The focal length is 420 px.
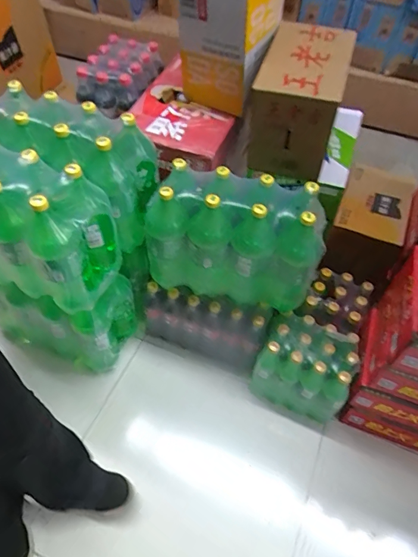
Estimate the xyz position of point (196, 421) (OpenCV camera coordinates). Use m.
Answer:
(-0.038, 0.446, 1.305)

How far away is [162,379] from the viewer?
1.33 metres

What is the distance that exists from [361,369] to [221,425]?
0.48 metres

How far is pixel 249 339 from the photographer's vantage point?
111.8 centimetres

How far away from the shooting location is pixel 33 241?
78.6 centimetres

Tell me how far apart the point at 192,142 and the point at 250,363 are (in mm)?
607

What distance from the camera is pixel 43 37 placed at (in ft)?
4.71

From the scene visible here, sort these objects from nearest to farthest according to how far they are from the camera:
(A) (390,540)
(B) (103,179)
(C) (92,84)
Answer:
(B) (103,179) < (A) (390,540) < (C) (92,84)

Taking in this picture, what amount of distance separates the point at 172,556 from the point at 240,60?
1.21m

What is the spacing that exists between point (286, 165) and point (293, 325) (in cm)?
41.5

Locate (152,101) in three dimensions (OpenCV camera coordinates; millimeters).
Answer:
(-155, -482, 1135)

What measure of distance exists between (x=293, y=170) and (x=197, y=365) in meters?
0.63

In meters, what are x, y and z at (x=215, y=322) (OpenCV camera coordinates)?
(0.019, 0.119, 1.130)

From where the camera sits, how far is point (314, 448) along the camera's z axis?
114.6cm

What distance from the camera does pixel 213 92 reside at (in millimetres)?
1100

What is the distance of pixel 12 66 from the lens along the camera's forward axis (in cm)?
131.3

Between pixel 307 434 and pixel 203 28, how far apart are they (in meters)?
1.08

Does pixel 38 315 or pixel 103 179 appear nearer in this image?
pixel 103 179

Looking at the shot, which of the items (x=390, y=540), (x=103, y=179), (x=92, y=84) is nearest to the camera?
(x=103, y=179)

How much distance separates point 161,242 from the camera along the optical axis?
0.99 meters

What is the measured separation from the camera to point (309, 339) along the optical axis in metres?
1.04

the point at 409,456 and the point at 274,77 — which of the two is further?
the point at 409,456
